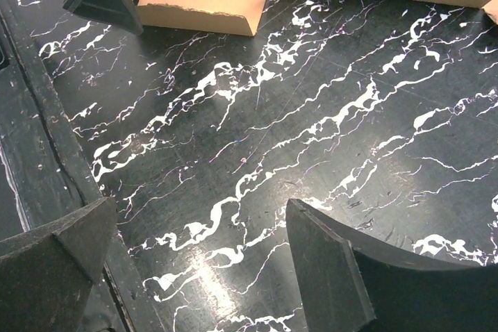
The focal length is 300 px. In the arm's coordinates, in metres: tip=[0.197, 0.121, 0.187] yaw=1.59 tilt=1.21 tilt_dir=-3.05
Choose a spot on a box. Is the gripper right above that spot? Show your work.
Box: at (227, 17)
Where the gripper would land: (239, 239)
Offset right in the picture ≈ 0.001 m
Offset up in the picture ≈ 0.248 m
Picture right, in the arm's axes = (cos(yaw), sin(yaw)) = (cos(1.59), sin(1.59)) = (-0.019, 1.000)
Picture up, in the arm's axes = (-sin(yaw), cos(yaw)) = (-1.000, -0.019)
Move = offset right * picture right + offset up * picture up = 0.001 * (-0.019, 1.000) + 0.248 * (-1.000, -0.019) = (-0.248, -0.004) m
Goal = tip + move = (0.197, 0.121) + (-0.248, -0.004) = (-0.051, 0.117) m
Distance to move = sqrt((-0.248)^2 + (-0.004)^2) = 0.248 m
Lined up (within 0.02 m)? 0.248 >= 0.02, so no
